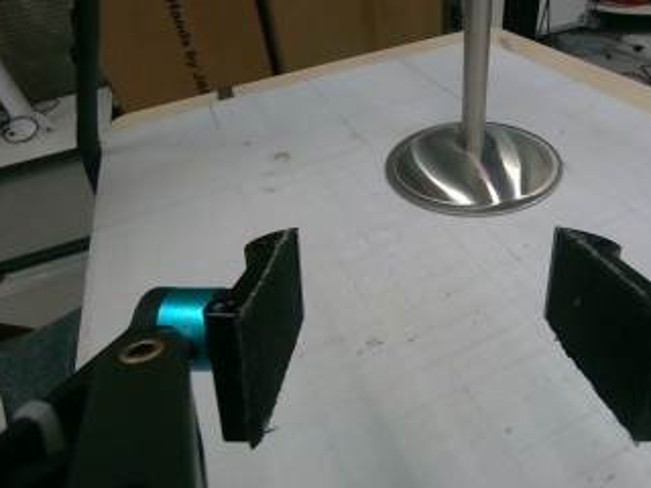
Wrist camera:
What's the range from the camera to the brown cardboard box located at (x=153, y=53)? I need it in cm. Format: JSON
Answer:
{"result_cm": 160.8}
